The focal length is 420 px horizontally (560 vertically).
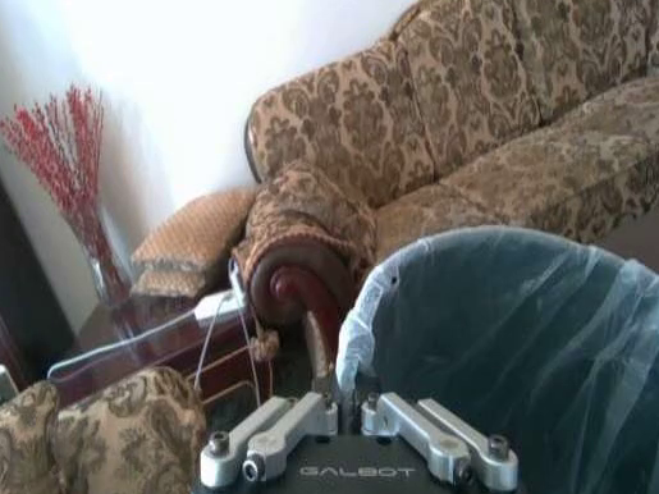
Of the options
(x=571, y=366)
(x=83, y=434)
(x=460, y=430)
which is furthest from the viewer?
(x=83, y=434)

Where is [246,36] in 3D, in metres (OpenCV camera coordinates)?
(-0.398, -0.756, 1.985)

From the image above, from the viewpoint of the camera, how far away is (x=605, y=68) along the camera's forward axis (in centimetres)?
189.9

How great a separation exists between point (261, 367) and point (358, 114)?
921 mm

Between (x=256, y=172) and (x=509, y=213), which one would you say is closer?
(x=509, y=213)

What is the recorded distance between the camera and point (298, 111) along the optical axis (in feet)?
5.927

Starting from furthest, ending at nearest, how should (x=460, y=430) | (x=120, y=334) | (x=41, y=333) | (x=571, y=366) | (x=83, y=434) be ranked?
(x=41, y=333) > (x=120, y=334) > (x=83, y=434) > (x=571, y=366) > (x=460, y=430)

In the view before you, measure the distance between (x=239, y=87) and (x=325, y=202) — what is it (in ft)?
2.794

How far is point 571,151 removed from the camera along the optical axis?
152.6cm

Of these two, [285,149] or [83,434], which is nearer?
[83,434]

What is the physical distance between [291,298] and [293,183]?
31.4 cm

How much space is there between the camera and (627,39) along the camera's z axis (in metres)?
1.903

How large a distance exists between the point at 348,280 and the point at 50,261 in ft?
5.267

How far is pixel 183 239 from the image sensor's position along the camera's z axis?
1660mm

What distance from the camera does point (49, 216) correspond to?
200.8 cm

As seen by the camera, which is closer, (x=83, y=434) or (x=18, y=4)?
(x=83, y=434)

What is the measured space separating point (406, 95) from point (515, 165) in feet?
1.714

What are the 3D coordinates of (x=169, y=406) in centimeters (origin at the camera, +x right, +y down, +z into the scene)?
(-32.3, 24.1, 83.1)

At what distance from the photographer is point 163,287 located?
1725 mm

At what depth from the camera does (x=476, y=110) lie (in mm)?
1882

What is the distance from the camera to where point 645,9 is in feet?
6.259

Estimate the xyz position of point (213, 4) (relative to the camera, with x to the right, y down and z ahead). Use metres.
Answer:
(-0.544, -0.850, 1.934)

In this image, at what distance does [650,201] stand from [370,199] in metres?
1.002
